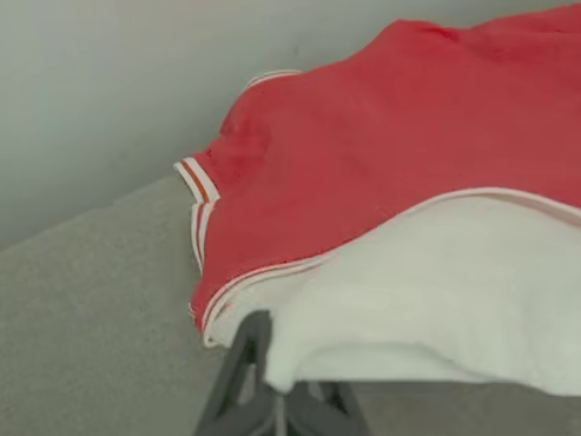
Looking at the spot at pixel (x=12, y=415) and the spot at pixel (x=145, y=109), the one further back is the spot at pixel (x=145, y=109).
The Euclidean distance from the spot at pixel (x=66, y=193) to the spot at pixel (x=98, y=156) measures 0.05m.
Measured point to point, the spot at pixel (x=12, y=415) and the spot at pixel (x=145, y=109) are 0.27m apart.
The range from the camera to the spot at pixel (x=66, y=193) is 0.49m.
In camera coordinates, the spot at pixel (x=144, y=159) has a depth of 0.51m.
